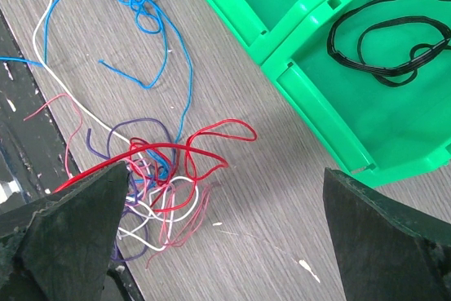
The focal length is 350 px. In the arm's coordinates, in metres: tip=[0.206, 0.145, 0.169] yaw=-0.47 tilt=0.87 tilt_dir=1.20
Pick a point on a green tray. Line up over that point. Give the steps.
Green tray: at (392, 131)
Spot straight below the gripper: (248, 150)
Gap right in the image: about 0.117 m
Gap up in the image: about 0.017 m
Image right, in the arm's axes = (cos(yaw), sin(yaw)) = (cos(-0.47), sin(-0.47)) = (0.892, -0.453)
Image up, in the arm's axes = (-sin(yaw), cos(yaw)) = (0.453, 0.892)
Move = gap right * image right + gap up * image up = 0.117 * (0.892, -0.453) + 0.017 * (0.453, 0.892) = (0.112, -0.038) m
New position = tip + move = (0.206, 0.145) + (0.112, -0.038) = (0.318, 0.107) m
Length of the move = sqrt(0.112^2 + (-0.038)^2) = 0.118 m
Already lined up (within 0.02 m)? 0.118 >= 0.02, so no
